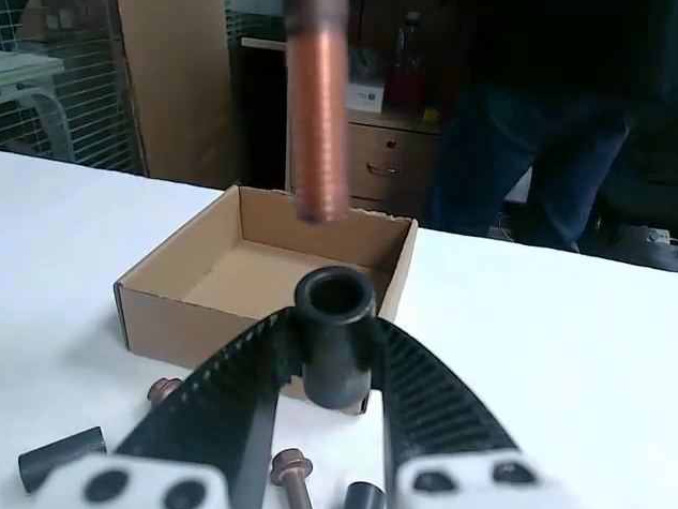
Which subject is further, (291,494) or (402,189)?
(402,189)

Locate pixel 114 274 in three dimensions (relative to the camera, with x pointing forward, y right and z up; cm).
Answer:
(36.2, -16.6, -1.5)

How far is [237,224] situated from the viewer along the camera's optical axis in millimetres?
402

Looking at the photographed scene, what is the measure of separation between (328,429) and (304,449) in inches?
0.69

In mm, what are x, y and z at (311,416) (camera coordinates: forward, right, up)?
(264, -15, -88)

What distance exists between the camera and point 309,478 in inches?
9.20

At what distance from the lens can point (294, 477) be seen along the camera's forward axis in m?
0.226

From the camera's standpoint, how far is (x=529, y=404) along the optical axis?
28.2 cm

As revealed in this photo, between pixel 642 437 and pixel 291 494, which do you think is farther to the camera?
pixel 642 437

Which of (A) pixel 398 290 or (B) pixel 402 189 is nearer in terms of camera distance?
(A) pixel 398 290

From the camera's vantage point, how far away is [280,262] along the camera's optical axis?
1.278ft

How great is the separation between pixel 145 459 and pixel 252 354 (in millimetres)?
36

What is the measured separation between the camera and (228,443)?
0.285ft

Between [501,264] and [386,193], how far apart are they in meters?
0.768

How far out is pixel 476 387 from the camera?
0.290m

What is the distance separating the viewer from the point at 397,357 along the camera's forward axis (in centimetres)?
11.3

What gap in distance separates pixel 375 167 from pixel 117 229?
2.581 ft

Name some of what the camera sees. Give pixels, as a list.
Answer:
- black sleeve [337,309]
